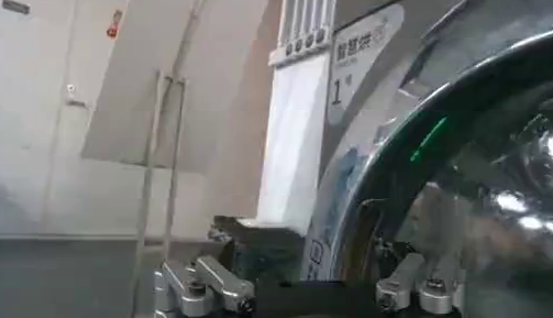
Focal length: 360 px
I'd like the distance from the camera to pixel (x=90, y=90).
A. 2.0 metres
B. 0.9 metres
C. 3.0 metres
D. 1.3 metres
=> C
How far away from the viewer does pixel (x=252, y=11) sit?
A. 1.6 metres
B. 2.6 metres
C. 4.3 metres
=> A
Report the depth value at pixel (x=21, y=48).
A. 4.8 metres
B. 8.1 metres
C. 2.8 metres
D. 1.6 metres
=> C
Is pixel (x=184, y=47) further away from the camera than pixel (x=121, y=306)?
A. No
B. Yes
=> A
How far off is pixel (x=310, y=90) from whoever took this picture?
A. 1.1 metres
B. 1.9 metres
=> B
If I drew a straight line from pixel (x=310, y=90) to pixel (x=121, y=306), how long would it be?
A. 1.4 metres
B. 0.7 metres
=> A
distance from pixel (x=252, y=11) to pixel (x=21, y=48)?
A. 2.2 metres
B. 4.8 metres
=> A
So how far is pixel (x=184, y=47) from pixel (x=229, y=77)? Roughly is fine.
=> 0.3 metres
